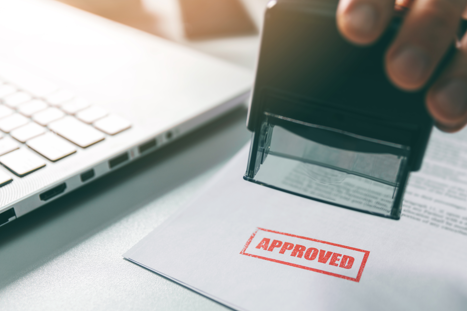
**Question:** Depth to the surface at (x=7, y=264), please.
(a) 0.096 metres
(b) 0.044 metres
(c) 0.209 metres
(d) 0.020 metres
**Answer:** (c) 0.209 metres

**Question:** What's the 3D distance the self-inking stamp at (x=331, y=110) to the keyboard key at (x=76, y=131)?
(a) 0.133 metres
(b) 0.084 metres
**Answer:** (a) 0.133 metres

**Question:** Relative to the transparent plastic stamp base at (x=329, y=165), how far back does the keyboard key at (x=76, y=131) sit?
(a) 0.039 metres
(b) 0.018 metres
**Answer:** (a) 0.039 metres

